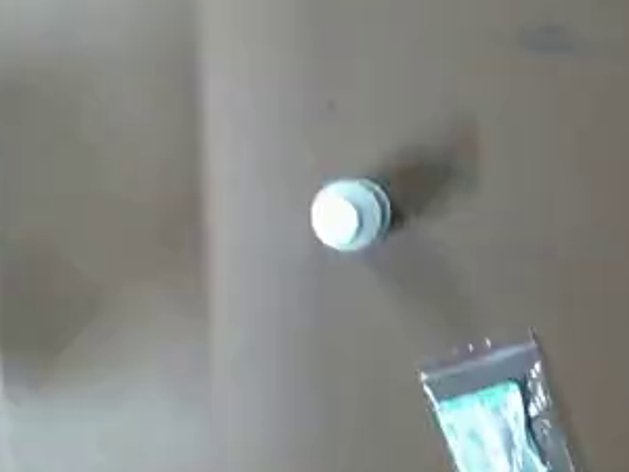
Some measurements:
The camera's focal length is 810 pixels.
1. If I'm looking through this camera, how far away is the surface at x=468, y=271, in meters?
0.584m.
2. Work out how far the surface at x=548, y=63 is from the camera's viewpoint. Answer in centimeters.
55.9cm.
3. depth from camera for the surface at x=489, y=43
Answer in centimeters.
56.7cm.
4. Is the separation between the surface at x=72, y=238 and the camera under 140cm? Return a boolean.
True
